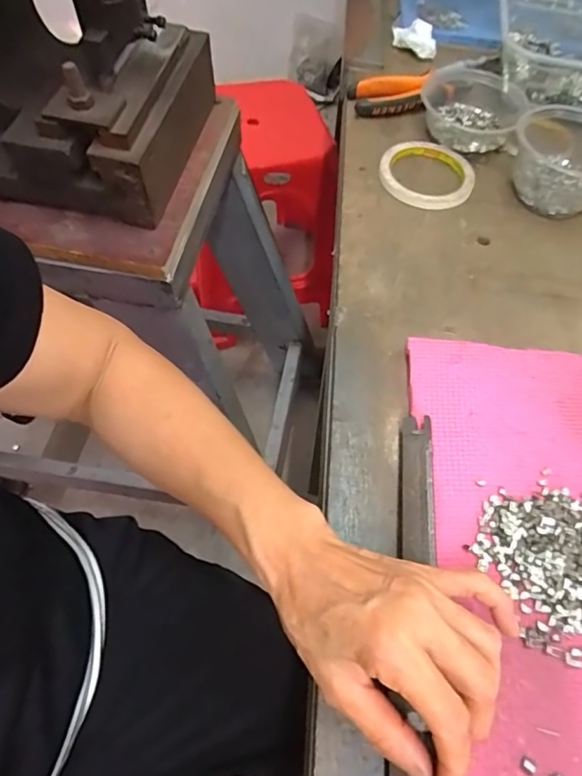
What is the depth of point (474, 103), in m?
0.546
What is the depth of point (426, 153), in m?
0.519
